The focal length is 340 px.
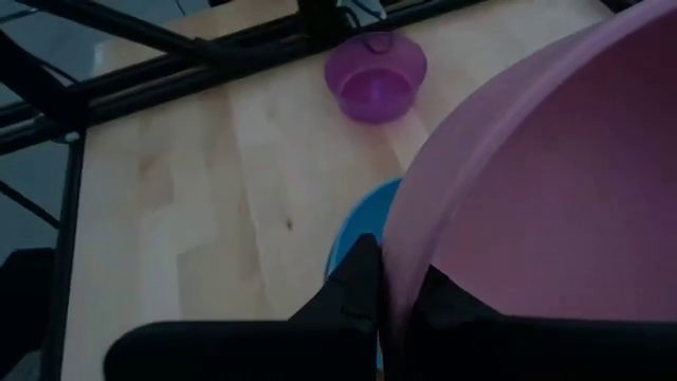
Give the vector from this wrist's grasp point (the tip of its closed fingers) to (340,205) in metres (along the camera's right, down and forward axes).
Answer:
(-0.012, -0.003, 0.257)

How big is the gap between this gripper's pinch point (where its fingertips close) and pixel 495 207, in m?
0.05

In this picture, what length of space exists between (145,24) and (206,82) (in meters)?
0.10

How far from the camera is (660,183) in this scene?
130mm

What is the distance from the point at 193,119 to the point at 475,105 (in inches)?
17.40

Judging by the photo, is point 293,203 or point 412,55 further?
point 412,55

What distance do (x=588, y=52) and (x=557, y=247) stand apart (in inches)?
3.78

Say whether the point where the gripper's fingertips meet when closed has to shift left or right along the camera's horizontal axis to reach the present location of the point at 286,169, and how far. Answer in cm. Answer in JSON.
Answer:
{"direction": "left", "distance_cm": 7.4}

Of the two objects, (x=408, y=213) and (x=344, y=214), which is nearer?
(x=408, y=213)

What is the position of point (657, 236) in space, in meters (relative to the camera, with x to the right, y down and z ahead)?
(0.127, 0.018, 0.135)

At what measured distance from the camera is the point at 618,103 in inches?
4.56

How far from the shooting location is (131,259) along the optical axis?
1.208 feet

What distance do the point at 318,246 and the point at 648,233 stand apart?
260 millimetres

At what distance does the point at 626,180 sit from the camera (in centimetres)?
13.0

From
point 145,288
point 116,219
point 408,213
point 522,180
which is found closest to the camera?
point 408,213

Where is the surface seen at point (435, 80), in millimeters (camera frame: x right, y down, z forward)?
(119, -140, 431)

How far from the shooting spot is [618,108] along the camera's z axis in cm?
11.7

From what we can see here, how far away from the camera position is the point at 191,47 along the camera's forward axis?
42.9 centimetres

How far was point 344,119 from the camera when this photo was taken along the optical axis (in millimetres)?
421

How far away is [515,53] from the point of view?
0.43 m

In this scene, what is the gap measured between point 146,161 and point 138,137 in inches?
1.91

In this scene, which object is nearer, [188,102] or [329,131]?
[329,131]

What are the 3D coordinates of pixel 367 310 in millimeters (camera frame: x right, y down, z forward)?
(5, 21, 62)

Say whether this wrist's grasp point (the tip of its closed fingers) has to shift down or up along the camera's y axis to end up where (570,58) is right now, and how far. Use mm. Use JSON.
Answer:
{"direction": "up", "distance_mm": 44}

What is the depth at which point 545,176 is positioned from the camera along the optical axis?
0.418 ft

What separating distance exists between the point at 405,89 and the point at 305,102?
0.422ft

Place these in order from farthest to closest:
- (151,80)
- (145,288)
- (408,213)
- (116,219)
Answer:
(151,80) → (116,219) → (145,288) → (408,213)
